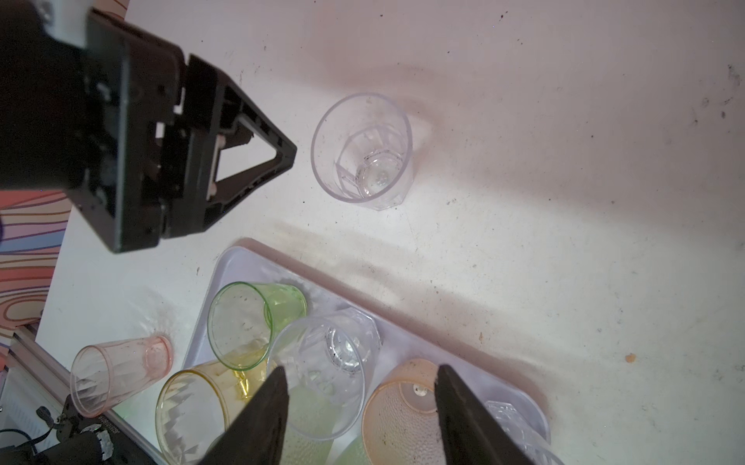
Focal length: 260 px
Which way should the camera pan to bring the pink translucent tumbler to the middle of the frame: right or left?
left
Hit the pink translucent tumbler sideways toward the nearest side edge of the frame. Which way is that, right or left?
left
